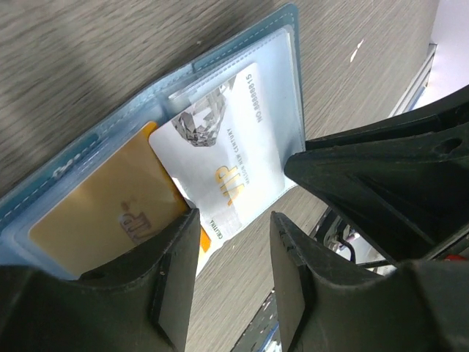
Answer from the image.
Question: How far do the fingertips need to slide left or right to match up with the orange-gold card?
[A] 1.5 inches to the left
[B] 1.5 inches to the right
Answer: A

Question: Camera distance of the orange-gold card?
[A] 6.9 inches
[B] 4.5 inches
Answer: B

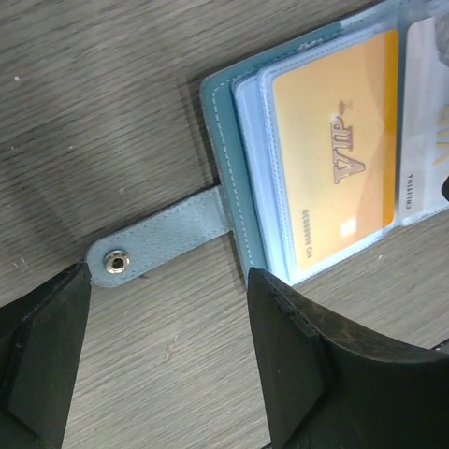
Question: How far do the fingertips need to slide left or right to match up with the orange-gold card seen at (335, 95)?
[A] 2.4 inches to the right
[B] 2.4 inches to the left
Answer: A

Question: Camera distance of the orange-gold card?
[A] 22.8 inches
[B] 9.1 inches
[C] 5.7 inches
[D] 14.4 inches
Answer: C

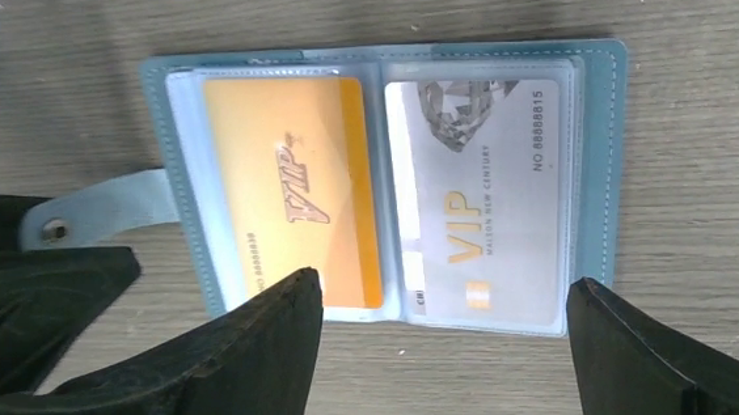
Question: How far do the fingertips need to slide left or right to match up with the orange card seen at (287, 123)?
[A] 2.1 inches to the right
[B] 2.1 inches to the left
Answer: B

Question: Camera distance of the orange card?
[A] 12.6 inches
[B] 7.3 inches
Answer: B

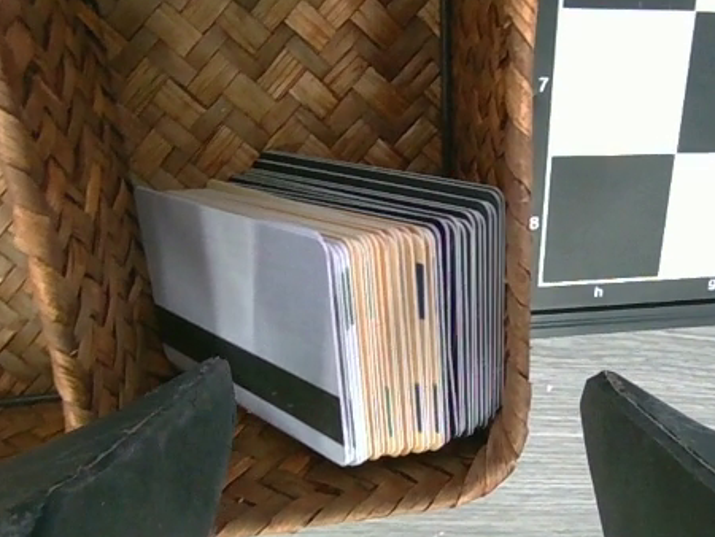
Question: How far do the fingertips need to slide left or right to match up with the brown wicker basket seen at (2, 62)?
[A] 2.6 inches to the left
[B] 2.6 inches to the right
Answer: A

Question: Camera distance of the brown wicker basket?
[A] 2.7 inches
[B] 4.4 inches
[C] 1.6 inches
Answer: B

